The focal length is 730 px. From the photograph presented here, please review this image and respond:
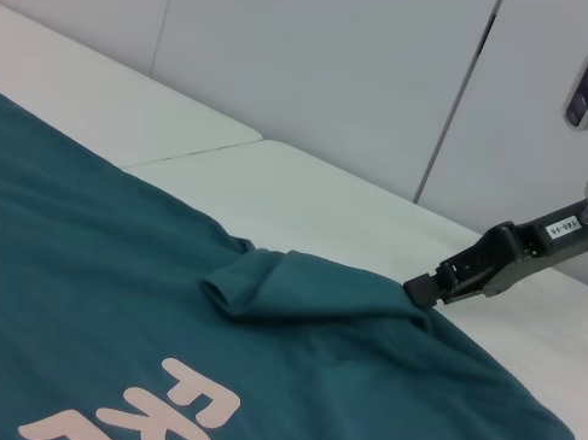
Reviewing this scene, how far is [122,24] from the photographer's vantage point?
94.7 centimetres

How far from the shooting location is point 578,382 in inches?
21.37

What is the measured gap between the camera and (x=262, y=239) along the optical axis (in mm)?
583

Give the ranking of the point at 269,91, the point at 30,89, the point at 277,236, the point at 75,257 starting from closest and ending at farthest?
1. the point at 75,257
2. the point at 277,236
3. the point at 30,89
4. the point at 269,91

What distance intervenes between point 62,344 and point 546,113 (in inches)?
22.71

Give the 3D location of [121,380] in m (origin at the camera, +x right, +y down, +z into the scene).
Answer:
(-0.084, 0.078, 0.356)

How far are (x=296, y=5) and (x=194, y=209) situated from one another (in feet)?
1.221

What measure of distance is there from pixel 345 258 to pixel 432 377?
17.1cm

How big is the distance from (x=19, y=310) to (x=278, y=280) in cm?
15.9

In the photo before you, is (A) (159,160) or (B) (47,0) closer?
(A) (159,160)

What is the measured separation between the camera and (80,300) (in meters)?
0.406

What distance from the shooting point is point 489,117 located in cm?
79.0

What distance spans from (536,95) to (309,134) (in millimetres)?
253

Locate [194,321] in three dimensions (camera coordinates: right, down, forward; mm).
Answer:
(-58, 59, 429)

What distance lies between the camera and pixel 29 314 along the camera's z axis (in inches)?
14.91

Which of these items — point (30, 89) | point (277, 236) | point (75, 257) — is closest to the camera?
point (75, 257)

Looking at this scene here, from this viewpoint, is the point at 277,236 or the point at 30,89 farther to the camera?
the point at 30,89

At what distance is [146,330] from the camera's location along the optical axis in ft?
1.319

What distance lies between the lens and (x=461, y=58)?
0.788 meters

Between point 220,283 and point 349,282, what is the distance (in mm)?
89

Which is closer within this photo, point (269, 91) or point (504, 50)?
point (504, 50)

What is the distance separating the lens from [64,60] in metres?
0.868

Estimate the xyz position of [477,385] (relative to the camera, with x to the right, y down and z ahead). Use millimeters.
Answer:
(110, 99, 453)
